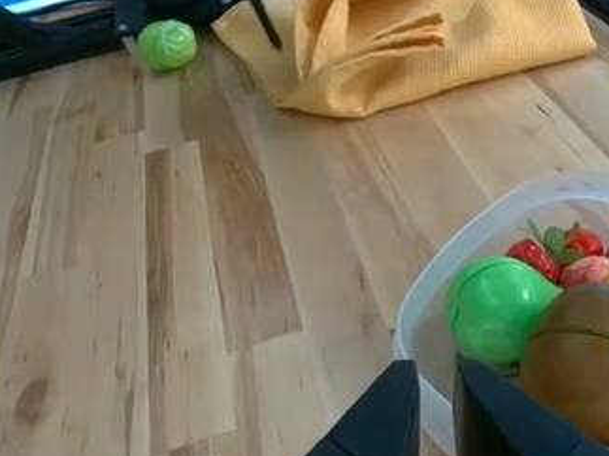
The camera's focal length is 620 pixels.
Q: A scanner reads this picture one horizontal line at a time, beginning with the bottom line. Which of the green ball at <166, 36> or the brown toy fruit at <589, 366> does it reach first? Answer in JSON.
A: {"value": "the brown toy fruit"}
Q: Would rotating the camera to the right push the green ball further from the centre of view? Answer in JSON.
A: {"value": "yes"}
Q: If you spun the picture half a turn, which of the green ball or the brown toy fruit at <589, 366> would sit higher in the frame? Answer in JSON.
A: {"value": "the brown toy fruit"}
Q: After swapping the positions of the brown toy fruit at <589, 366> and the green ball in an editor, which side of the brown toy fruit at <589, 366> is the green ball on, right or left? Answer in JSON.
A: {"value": "right"}
